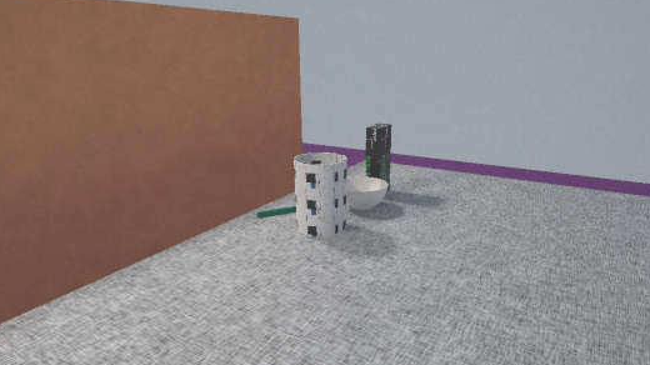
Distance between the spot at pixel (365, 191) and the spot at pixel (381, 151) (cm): 16 cm
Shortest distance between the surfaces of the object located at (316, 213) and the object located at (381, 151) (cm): 19 cm
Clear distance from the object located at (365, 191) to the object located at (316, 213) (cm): 5 cm
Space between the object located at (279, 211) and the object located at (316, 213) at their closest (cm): 6 cm
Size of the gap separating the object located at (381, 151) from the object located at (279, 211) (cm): 19 cm
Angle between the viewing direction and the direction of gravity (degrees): 73°
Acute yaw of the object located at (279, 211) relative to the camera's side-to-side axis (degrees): 24°
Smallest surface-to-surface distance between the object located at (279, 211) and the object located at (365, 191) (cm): 9 cm
